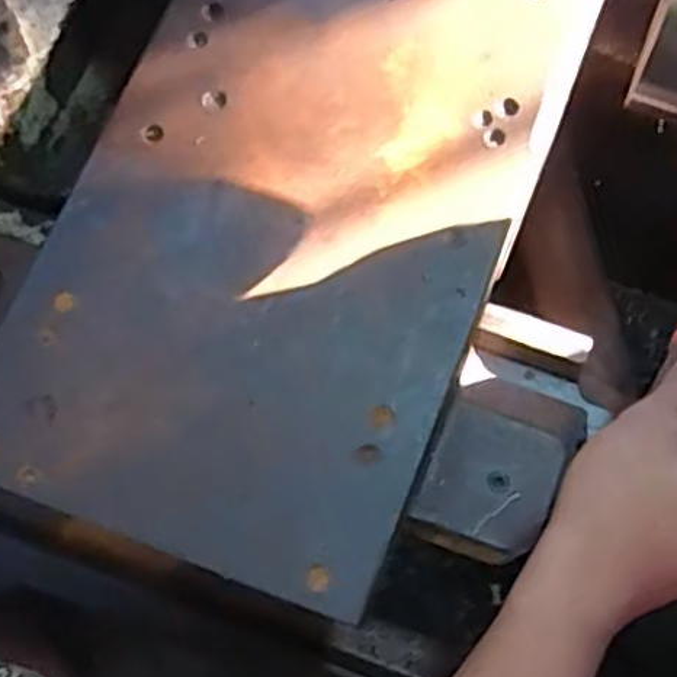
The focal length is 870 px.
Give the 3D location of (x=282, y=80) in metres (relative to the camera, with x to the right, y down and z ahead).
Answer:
(-0.029, -0.136, 0.479)

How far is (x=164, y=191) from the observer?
18.19 inches

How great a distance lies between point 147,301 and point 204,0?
176mm

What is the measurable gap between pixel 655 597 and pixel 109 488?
24.7 centimetres

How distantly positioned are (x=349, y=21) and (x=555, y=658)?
1.139ft

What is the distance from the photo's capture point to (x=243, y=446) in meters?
0.417

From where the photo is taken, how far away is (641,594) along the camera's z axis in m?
0.324

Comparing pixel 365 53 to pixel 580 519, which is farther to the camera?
pixel 365 53

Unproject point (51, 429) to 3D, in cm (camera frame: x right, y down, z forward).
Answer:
(-13.6, 4.4, 42.5)

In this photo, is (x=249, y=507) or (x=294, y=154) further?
(x=294, y=154)

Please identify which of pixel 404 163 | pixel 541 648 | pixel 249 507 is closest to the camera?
pixel 541 648

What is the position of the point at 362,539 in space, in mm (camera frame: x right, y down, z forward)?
(11, 94, 402)

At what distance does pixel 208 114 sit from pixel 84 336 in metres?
0.135

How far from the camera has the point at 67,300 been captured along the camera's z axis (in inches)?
17.70

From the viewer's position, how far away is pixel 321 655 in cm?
57.1

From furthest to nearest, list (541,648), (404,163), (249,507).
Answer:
(404,163)
(249,507)
(541,648)

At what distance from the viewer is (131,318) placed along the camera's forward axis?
1.448 ft

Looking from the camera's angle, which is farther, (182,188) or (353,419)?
(182,188)

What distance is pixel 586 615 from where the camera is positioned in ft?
1.060

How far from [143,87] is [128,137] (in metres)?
0.030

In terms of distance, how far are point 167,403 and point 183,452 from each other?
25 mm

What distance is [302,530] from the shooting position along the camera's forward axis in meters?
0.405

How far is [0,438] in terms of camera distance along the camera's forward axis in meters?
0.427
